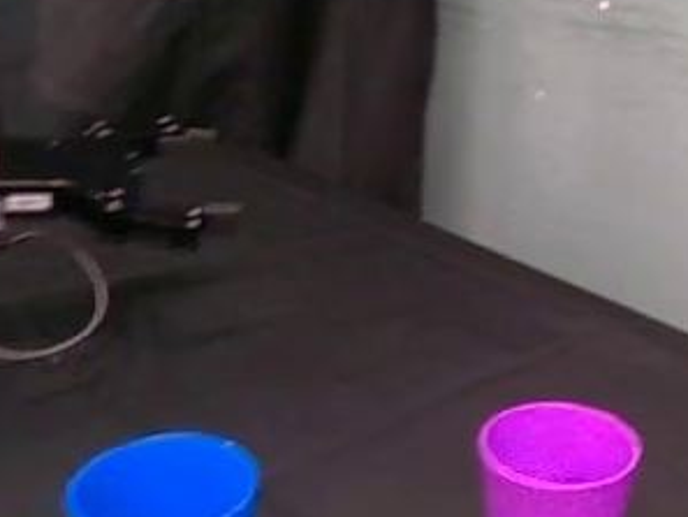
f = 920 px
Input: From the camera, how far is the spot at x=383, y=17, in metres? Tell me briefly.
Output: In camera coordinates, the spot at x=383, y=17 has a depth of 1.049 m.
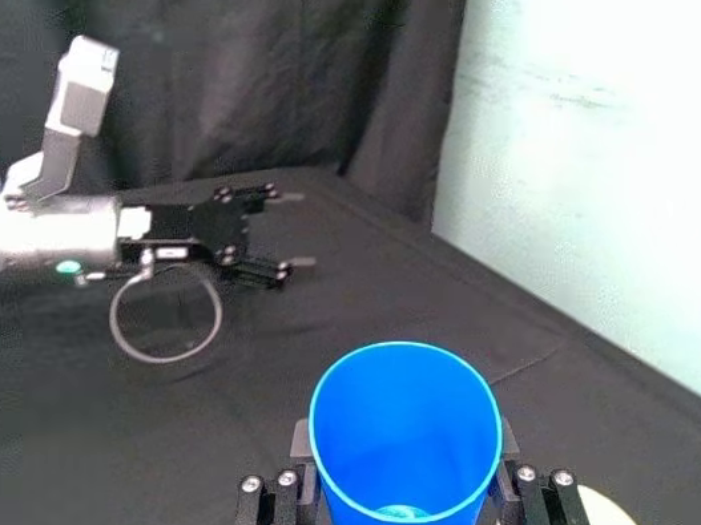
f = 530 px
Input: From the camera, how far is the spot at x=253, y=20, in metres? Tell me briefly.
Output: In camera coordinates, the spot at x=253, y=20 has a depth of 0.774 m.
